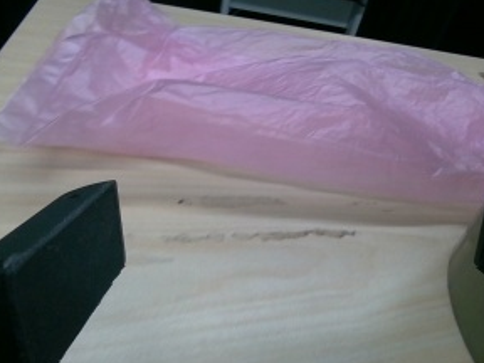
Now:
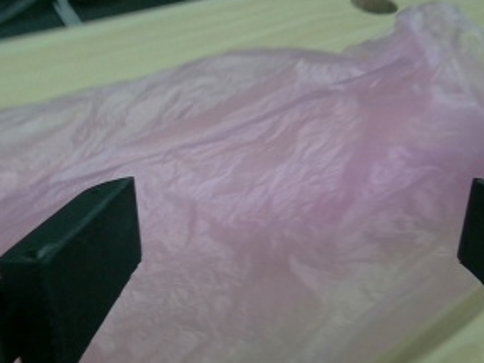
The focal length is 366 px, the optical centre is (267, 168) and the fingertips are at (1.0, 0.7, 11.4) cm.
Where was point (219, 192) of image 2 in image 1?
[400, 95]
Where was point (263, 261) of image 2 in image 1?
[410, 135]
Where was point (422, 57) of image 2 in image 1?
out of view
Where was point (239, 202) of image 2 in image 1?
[408, 105]
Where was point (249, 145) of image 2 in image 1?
[422, 82]
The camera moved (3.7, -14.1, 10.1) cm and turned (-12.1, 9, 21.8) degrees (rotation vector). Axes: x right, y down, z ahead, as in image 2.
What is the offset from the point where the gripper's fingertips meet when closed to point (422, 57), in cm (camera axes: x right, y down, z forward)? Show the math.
Match in image 1: out of view, so can't triangulate
Depth by eye ≈ 31.4 cm
Right of the camera = (x - centre x) * depth / focal length = (422 - 267) * 31.4 / 366 = 13.3 cm
Down from the camera = (y - centre y) * depth / focal length = (57 - 168) * 31.4 / 366 = -9.5 cm
From the fingertips = (right, down, depth) - fingertips = (13.3, -9.5, 31.4) - (1.0, 0.7, 11.4) = (12.3, -10.2, 20.0) cm
Between the fingers? no
